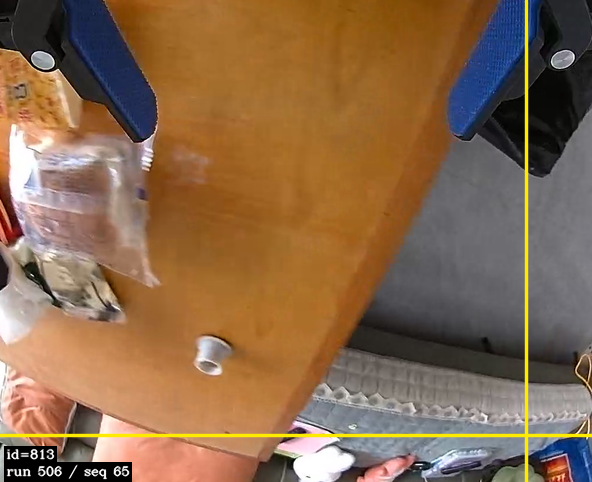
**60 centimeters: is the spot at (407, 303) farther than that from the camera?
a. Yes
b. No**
a

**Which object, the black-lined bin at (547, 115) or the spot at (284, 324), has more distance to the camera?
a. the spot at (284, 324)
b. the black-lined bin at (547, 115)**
b

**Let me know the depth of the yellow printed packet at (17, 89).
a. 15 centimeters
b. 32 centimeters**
a

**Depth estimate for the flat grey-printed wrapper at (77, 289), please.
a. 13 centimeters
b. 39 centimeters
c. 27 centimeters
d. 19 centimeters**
c

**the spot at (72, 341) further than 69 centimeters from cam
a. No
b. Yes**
a

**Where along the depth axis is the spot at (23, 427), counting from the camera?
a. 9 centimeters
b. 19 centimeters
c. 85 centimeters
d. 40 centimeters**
c

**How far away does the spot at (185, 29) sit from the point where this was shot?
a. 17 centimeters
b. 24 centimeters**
a

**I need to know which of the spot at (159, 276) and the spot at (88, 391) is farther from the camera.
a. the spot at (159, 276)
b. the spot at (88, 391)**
b

